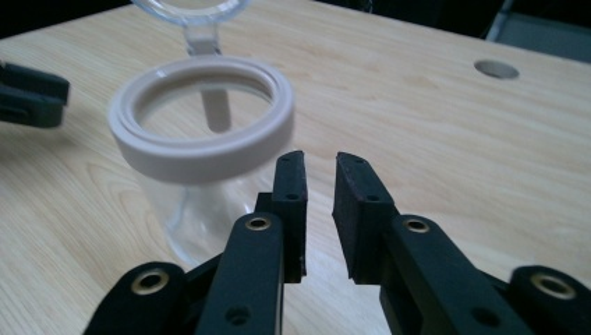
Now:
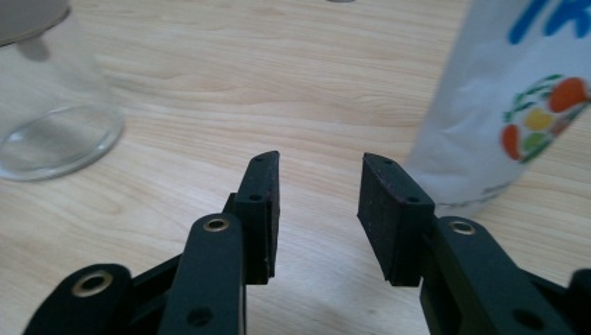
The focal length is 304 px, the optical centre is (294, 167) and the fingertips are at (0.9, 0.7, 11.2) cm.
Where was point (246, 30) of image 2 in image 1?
[399, 104]
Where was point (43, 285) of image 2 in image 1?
out of view
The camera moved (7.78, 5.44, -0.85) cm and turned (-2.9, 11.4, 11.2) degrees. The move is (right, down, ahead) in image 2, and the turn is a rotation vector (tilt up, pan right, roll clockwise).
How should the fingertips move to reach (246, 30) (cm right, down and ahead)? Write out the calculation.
In image 1: (399, 104)
Lens distortion: small
With the camera's turn undone = (399, 104) rotated by (2.9, -11.4, -11.2) degrees = (321, 78)
Shift in x = 321 - 246 = 75 px
Pixels from centre = 321 - 294 = 27 px
Depth = (focal length × move right - pixels from centre × move ahead) / shift = (304 × 7.78 - 27 × (-0.85)) / 75 = (2365.12 - (-22.95)) / 75 = 2388.07 / 75 = 31.8 cm
Right of the camera ≈ -5.2 cm
Down from the camera ≈ -14.5 cm
From the fingertips = (right, down, depth) - fingertips = (-5.2, -14.5, 31.8) - (0.9, 0.7, 11.2) = (-6.1, -15.2, 20.6) cm
Between the fingers? no
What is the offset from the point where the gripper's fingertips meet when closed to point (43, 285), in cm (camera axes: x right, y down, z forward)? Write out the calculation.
In image 1: out of view, so can't triangulate
Depth ≈ 13.1 cm
Right of the camera = (x - centre x) × depth / focal length = (43 - 294) × 13.1 / 304 = -10.8 cm
Down from the camera = (y - centre y) × depth / focal length = (285 - 167) × 13.1 / 304 = 5.1 cm
From the fingertips = (right, down, depth) - fingertips = (-10.8, 5.1, 13.1) - (0.9, 0.7, 11.2) = (-11.7, 4.4, 1.9) cm
Between the fingers? no
